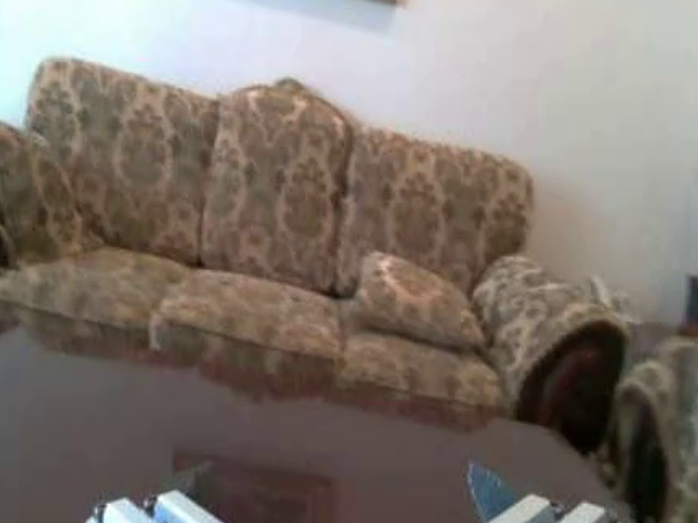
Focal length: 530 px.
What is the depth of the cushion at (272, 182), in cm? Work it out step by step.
True size ≈ 52.1 cm
Edges: (212, 175), (341, 190)
Apparent size = √((341 - 212)² + (190 - 175)²) = 130 px
Distance = focal length × true size / apparent size = 530 × 52.1 / 130 = 212.4 cm
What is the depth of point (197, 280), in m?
1.908
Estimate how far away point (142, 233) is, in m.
2.094
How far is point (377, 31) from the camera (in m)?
2.321
